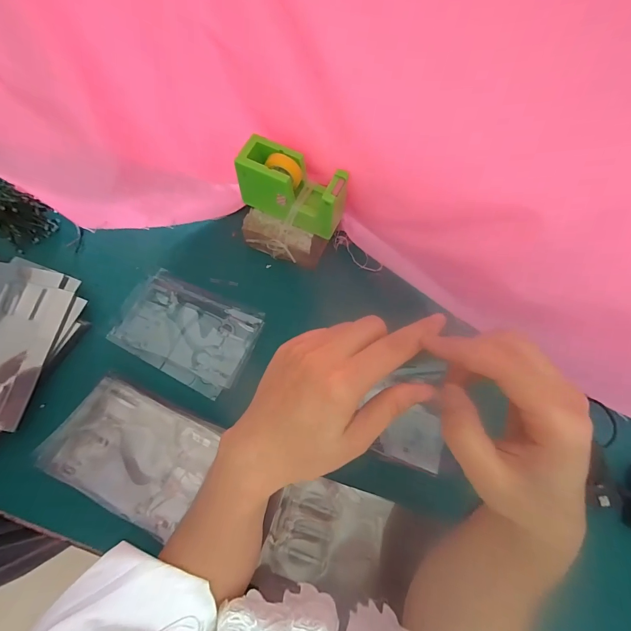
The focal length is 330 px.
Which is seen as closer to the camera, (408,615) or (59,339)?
(408,615)

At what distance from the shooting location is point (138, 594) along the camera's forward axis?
225 mm

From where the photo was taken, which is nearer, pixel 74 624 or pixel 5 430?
pixel 74 624

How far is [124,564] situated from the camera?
243 mm

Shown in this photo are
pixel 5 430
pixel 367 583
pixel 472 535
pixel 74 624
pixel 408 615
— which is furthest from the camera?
pixel 367 583

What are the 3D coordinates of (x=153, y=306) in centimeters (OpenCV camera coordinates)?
(-21.6, -1.2, 43.9)

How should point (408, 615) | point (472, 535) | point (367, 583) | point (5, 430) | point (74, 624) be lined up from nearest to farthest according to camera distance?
1. point (74, 624)
2. point (472, 535)
3. point (408, 615)
4. point (5, 430)
5. point (367, 583)

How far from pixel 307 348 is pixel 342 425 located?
47mm

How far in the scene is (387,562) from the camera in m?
0.41

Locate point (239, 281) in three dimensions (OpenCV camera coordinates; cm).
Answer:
(-10.9, -4.8, 47.2)

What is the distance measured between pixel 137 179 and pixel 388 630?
57.0cm

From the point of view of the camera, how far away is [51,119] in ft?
1.37

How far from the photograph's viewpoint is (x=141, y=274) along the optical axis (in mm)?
451

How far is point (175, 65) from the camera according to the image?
1.255 feet

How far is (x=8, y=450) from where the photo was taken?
36.9cm

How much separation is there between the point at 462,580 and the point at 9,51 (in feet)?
2.31

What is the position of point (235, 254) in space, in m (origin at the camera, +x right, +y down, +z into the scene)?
(-0.117, -0.090, 0.482)

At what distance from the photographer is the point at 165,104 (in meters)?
0.41

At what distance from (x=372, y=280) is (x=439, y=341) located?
0.31 metres

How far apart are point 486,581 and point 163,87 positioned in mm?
588

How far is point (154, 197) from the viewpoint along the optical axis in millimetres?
466

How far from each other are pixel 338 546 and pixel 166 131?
1.923 ft
